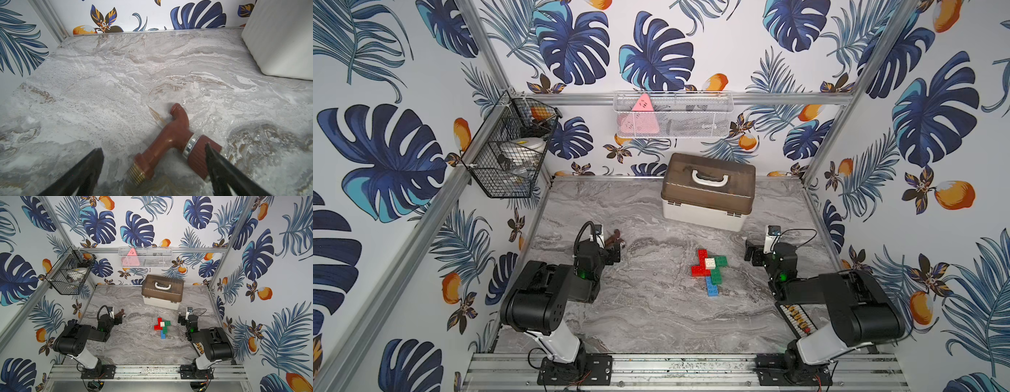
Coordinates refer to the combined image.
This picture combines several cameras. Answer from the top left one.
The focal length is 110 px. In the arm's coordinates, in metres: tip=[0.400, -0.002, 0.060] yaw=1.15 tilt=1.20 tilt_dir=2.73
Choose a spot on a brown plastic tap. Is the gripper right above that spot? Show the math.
Brown plastic tap: pixel (172, 136)
Spot straight below the gripper: (154, 164)
Gap right in the picture ≈ 0.023 m
Gap up in the picture ≈ 0.028 m
Picture right, in the arm's axes = (cos(yaw), sin(yaw)) = (cos(1.15), sin(1.15)) = (0.408, 0.913)
Picture up, in the arm's axes = (-sin(yaw), cos(yaw)) = (-0.913, 0.408)
Move = gap right * picture right + gap up * picture up = 0.023 * (0.408, 0.913) + 0.028 * (-0.913, 0.408) = (-0.016, 0.032) m
New position = tip + move = (0.400, -0.002) + (-0.016, 0.032) = (0.384, 0.030) m
Distance to move = sqrt((-0.016)^2 + 0.032^2) = 0.036 m
Lined up (within 0.02 m)? 0.036 >= 0.02, so no
